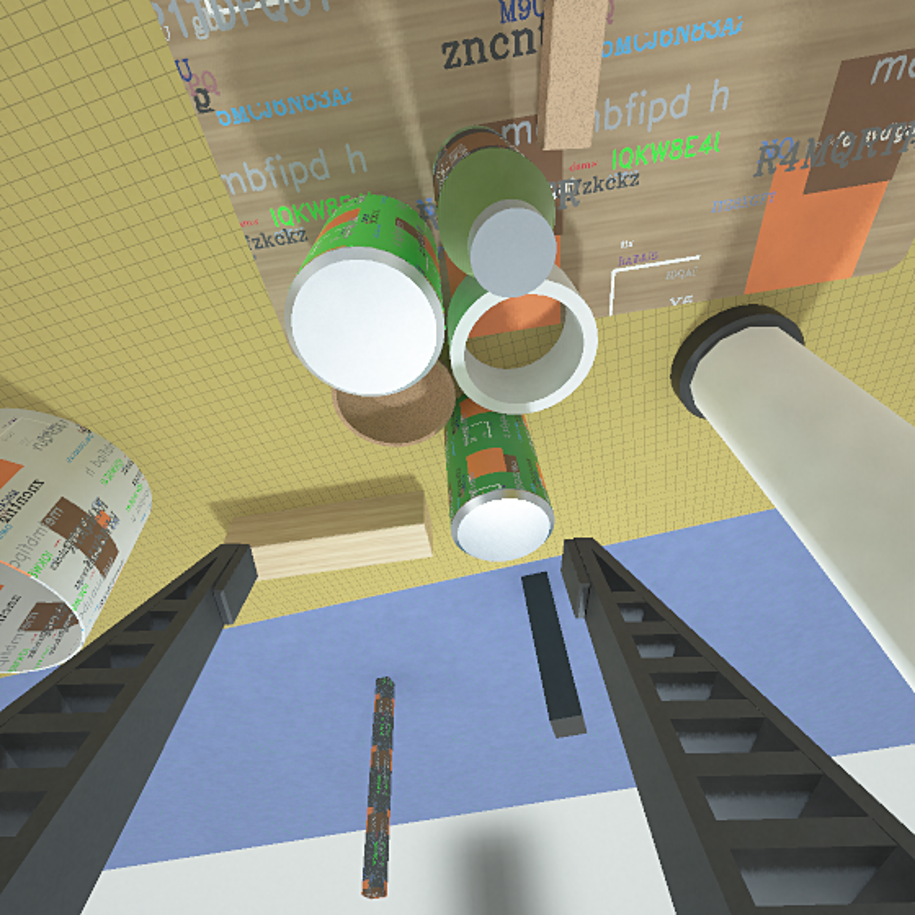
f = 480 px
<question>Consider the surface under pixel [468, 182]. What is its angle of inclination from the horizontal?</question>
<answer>Approximately 68°.</answer>
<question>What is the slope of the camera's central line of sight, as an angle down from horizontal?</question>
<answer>Approximately 50°.</answer>
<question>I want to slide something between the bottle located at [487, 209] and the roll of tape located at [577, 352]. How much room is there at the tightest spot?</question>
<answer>Approximately 2.3 cm.</answer>
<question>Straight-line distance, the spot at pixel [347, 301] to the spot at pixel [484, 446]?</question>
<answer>Approximately 13.7 cm.</answer>
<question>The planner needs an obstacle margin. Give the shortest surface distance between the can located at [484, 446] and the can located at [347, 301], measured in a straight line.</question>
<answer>Approximately 7.8 cm.</answer>
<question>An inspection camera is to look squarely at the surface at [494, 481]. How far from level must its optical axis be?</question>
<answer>Approximately 0°.</answer>
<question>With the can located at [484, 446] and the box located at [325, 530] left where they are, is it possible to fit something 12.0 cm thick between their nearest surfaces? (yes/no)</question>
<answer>No.</answer>
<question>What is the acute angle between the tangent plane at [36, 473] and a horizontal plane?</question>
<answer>Approximately 87°.</answer>
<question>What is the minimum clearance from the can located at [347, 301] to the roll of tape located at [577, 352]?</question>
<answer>Approximately 1.6 cm.</answer>
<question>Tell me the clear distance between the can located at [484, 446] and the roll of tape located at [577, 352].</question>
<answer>Approximately 0.7 cm.</answer>
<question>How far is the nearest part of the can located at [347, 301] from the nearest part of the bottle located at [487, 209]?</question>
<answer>Approximately 1.3 cm.</answer>
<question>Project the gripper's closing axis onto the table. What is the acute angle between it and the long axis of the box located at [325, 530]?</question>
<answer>Approximately 8°.</answer>
